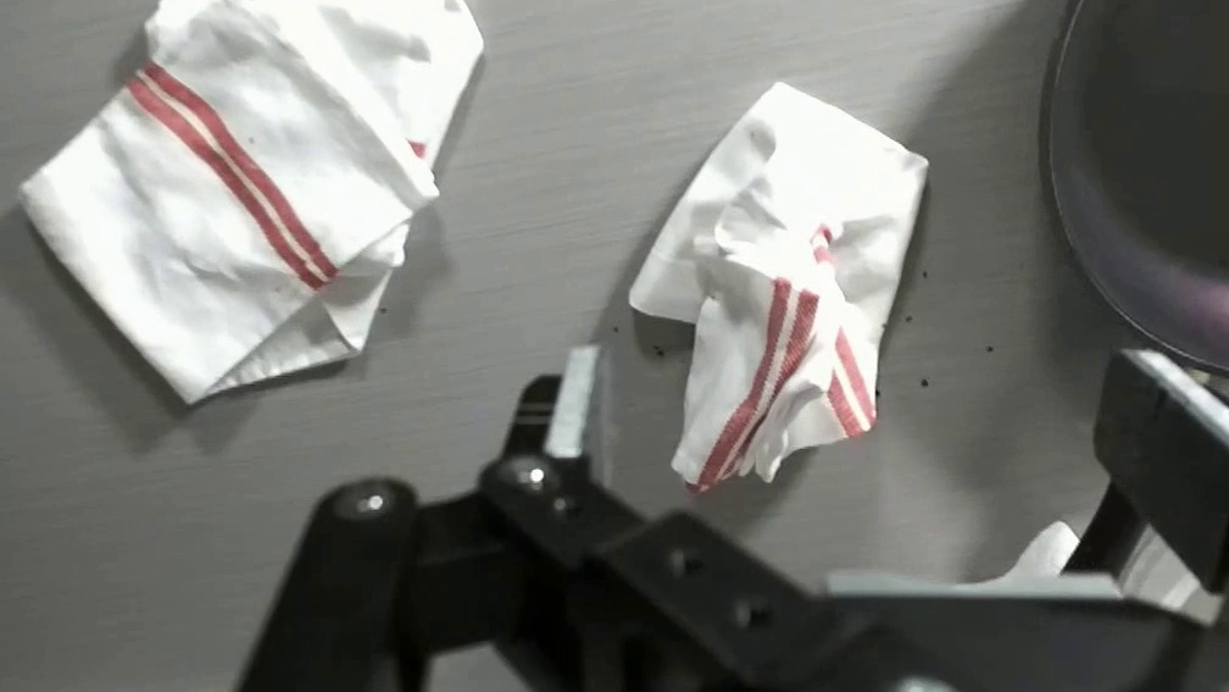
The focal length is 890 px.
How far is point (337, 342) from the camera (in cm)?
51.1
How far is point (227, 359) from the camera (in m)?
0.502
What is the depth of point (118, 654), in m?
0.628
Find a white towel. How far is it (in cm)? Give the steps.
Pixel: (224, 204)
Opposite edges: (147, 65), (403, 258)
Size in the image = sqrt((403 - 147)^2 + (258 - 65)^2) = 321 px
Real size: about 15.5 cm
Distance from the camera = focal length * real size / size in the image = 890 * 15.5 / 321 = 43.0 cm
